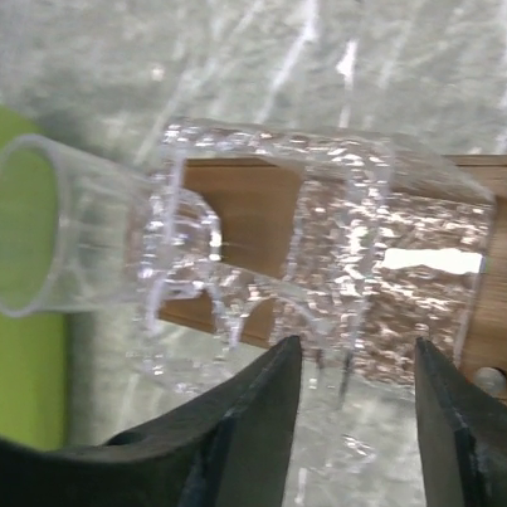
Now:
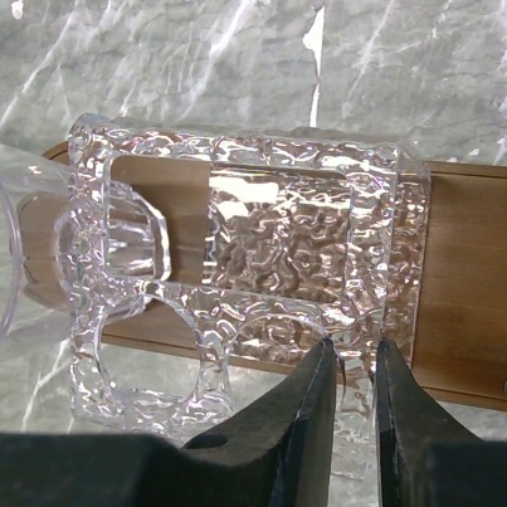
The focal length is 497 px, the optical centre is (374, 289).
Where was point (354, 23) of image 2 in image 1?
[377, 46]
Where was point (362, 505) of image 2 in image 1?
[363, 500]
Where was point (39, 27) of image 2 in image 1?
[168, 84]
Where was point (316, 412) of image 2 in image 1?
on the gripper
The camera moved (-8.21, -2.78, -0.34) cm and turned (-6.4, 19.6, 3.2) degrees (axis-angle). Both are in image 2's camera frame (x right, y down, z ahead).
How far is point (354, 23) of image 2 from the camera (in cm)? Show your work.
In image 1: (377, 46)
Lens distortion: small
Corrected for the turn = (377, 46) rotated by (6.4, -19.6, -3.2) degrees = (177, -42)
Parallax in x = 177 - 354 = -177 px
Pixels from centre = 177 - 374 = -197 px
Depth = (focal length * move right - pixels from centre * move ahead) / parallax = (497 * (-8.21) - (-197) * (-0.34)) / (-177) = (-4080.37 - 66.98) / (-177) = -4147.35 / (-177) = 23.4 cm
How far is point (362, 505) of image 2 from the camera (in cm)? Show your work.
In image 1: (363, 500)
Lens distortion: small
Corrected for the turn = (363, 500) rotated by (6.4, -19.6, -3.2) degrees = (200, 453)
Parallax in x = 200 - 362 = -162 px
Pixels from centre = 200 - 374 = -174 px
Depth = (focal length * move right - pixels from centre * move ahead) / parallax = (497 * (-8.21) - (-174) * (-0.34)) / (-162) = (-4080.37 - 59.16) / (-162) = -4139.53 / (-162) = 25.6 cm
